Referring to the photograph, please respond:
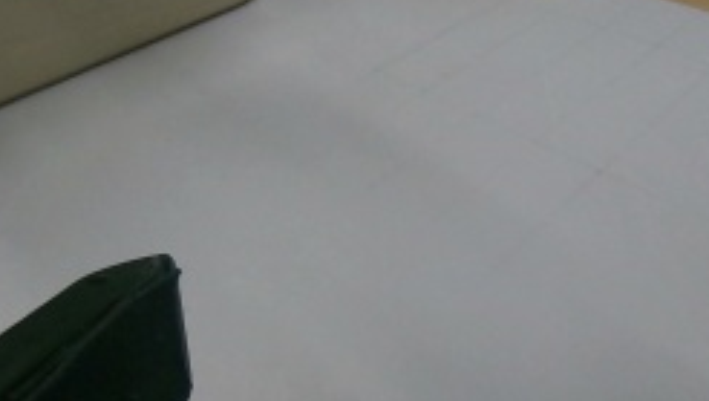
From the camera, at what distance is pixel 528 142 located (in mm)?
248

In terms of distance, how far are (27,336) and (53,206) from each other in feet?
0.632

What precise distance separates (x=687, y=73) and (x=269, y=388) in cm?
23.1

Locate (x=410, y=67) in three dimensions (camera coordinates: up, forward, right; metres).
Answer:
(0.062, 0.300, 0.028)

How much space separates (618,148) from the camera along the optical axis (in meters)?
0.239

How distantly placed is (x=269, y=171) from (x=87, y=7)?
134mm

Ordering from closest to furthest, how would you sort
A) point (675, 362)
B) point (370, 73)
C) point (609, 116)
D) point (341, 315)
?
1. point (675, 362)
2. point (341, 315)
3. point (609, 116)
4. point (370, 73)

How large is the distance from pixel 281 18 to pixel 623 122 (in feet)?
0.625

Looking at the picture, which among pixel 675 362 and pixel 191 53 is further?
pixel 191 53

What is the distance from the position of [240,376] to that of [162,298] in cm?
10.3

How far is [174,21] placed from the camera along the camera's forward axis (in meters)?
0.347

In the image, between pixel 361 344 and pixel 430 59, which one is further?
pixel 430 59

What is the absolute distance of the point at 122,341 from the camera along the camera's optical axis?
0.247 feet

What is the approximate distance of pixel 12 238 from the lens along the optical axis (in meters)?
0.236

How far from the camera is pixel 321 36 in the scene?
1.091 ft

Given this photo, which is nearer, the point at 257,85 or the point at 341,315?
the point at 341,315

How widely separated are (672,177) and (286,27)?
210 mm

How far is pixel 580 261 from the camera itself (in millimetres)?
197

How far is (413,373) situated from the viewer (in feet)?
0.566

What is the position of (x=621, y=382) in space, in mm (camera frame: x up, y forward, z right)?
(-50, 161, 73)

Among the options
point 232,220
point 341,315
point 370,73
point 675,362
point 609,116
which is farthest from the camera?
point 370,73

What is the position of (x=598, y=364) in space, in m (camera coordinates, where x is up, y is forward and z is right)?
(-0.046, 0.167, 0.069)

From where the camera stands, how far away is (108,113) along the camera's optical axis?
0.964ft
